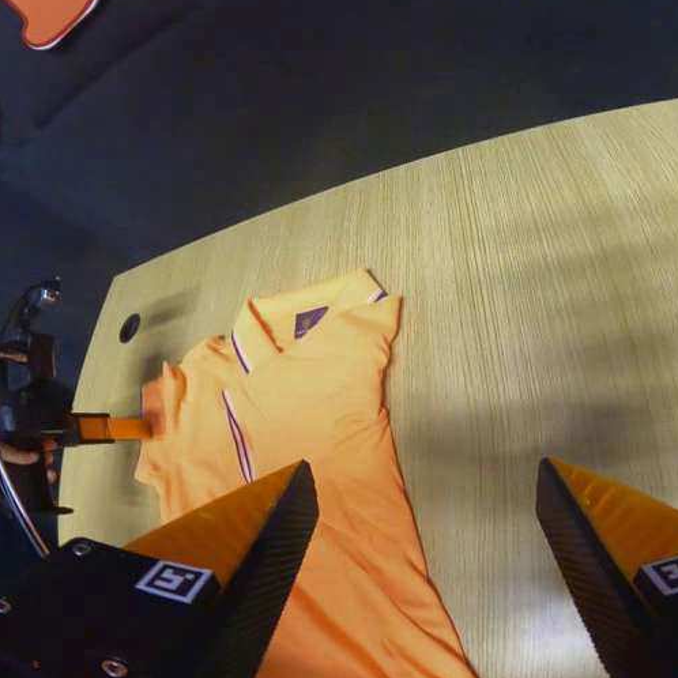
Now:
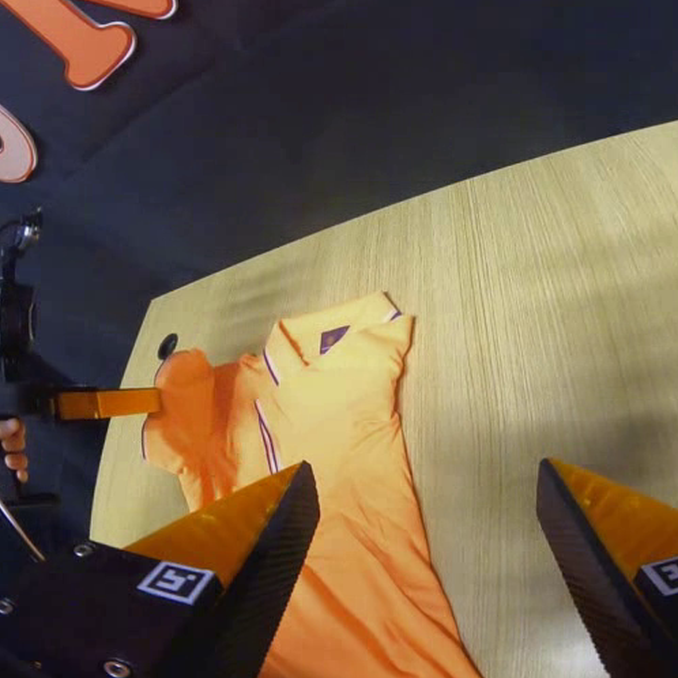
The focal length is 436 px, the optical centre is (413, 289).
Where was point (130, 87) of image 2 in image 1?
[90, 44]
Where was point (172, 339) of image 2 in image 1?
[134, 320]
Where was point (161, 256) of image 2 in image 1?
[122, 230]
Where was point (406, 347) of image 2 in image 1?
[393, 332]
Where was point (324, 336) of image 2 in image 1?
[300, 319]
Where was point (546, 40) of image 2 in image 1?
[559, 0]
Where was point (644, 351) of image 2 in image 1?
[661, 344]
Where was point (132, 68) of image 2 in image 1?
[94, 23]
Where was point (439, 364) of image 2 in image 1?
[430, 351]
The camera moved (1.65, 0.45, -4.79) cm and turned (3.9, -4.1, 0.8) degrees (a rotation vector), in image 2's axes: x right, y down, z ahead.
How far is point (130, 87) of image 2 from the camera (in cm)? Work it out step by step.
Same point in image 1: (90, 44)
Lens distortion: too large to triangulate
Depth by eye ~ 35.5 cm
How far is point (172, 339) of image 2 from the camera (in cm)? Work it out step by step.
Same point in image 1: (134, 320)
Lens distortion: too large to triangulate
Depth by eye ~ 66.4 cm
